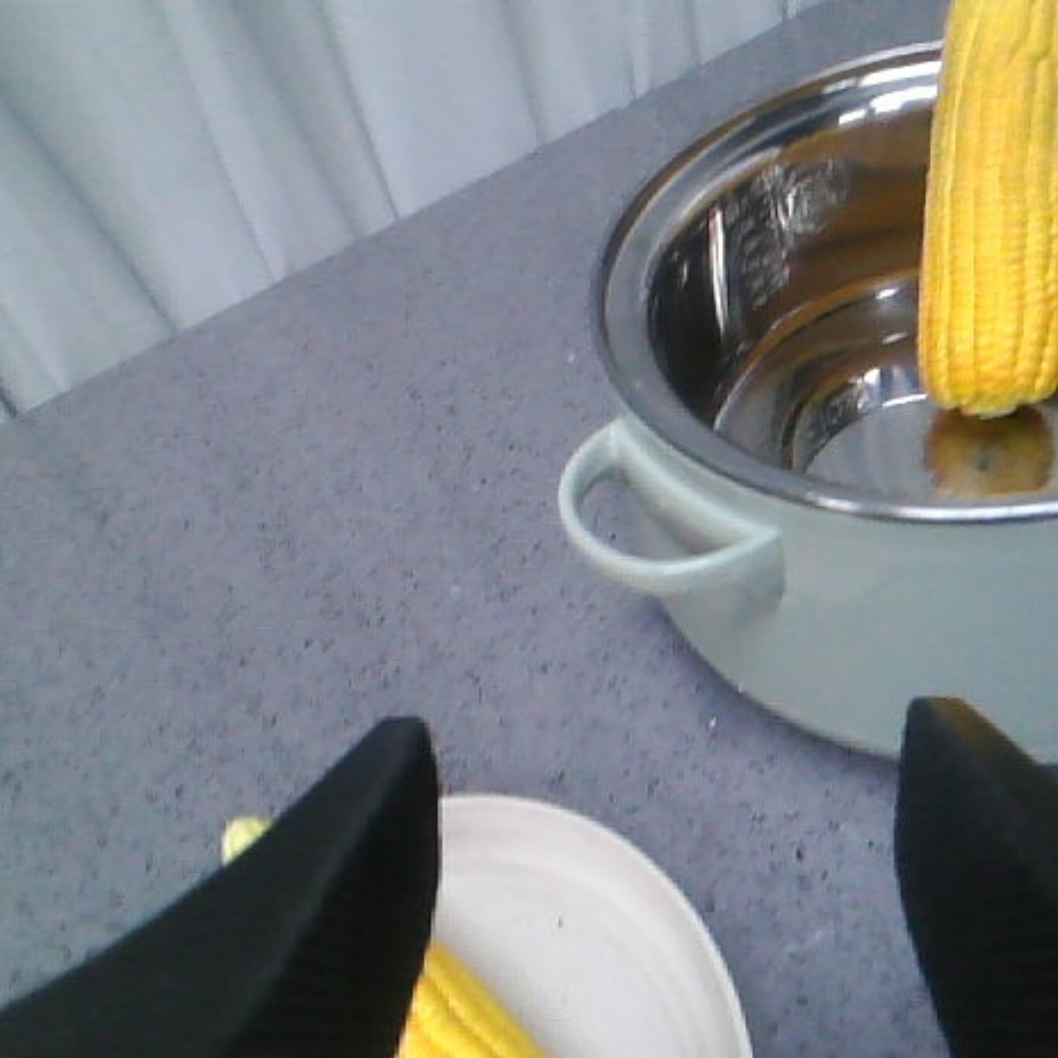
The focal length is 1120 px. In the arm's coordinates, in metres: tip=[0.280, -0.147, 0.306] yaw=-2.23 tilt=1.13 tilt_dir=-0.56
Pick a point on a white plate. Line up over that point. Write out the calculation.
White plate: pixel (598, 958)
Going straight down, the gripper lands: below the image
Offset right in the image ≈ -0.065 m
Offset up in the image ≈ 0.070 m
Image right, in the arm's axes = (cos(yaw), sin(yaw)) = (cos(-2.23), sin(-2.23)) = (-0.612, -0.790)
Image up, in the arm's axes = (-sin(yaw), cos(yaw)) = (0.790, -0.612)
Move = offset right × image right + offset up × image up = -0.065 × (-0.612, -0.790) + 0.070 × (0.790, -0.612) = (0.095, 0.009) m
New position = tip + move = (0.280, -0.147) + (0.095, 0.009) = (0.375, -0.138) m
Length of the move = √(0.095² + 0.009²) = 0.095 m
Lined up to begin with (within 0.02 m)? 0.095 ≥ 0.02, so no
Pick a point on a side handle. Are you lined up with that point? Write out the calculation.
Side handle: pixel (660, 523)
Going straight down, the gripper lands: below the image
Offset right in the image ≈ -0.028 m
Offset up in the image ≈ 0.168 m
Image right, in the arm's axes = (cos(yaw), sin(yaw)) = (cos(-2.23), sin(-2.23)) = (-0.612, -0.790)
Image up, in the arm's axes = (-sin(yaw), cos(yaw)) = (0.790, -0.612)
Move = offset right × image right + offset up × image up = -0.028 × (-0.612, -0.790) + 0.168 × (0.790, -0.612) = (0.150, -0.081) m
New position = tip + move = (0.280, -0.147) + (0.150, -0.081) = (0.430, -0.228) m
Length of the move = √(0.150² + (-0.081)²) = 0.170 m
Lined up (within 0.02 m)? 0.170 ≥ 0.02, so no
